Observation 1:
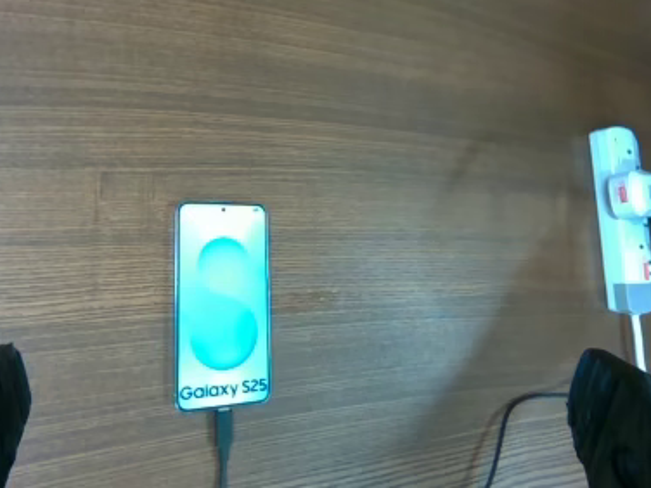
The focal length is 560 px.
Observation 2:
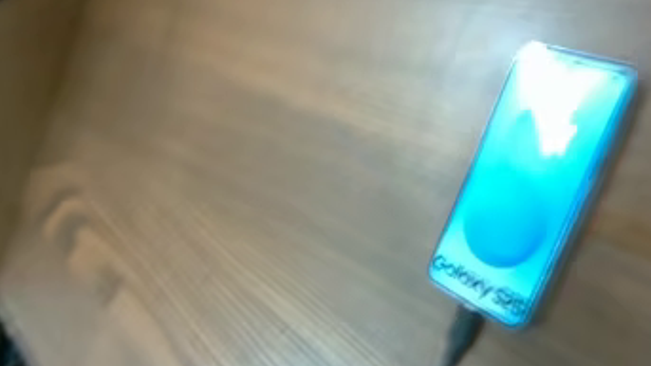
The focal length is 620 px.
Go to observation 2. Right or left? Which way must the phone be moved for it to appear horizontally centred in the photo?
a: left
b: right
a: left
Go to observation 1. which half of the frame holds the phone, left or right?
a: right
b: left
b: left
